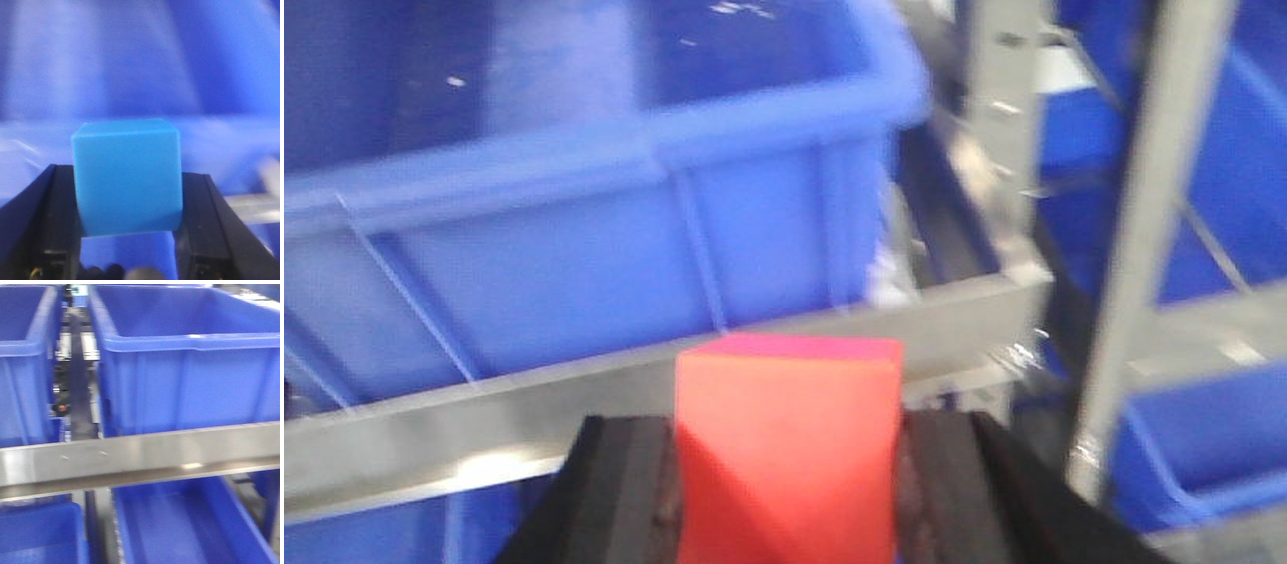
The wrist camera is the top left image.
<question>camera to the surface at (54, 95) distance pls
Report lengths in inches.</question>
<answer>16.0 inches</answer>
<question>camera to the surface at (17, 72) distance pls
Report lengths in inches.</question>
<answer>16.4 inches</answer>
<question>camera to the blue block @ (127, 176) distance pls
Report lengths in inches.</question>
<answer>3.8 inches</answer>
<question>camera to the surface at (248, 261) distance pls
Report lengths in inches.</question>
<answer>2.8 inches</answer>
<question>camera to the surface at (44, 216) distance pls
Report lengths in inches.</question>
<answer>3.4 inches</answer>
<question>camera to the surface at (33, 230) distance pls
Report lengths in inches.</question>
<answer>3.0 inches</answer>
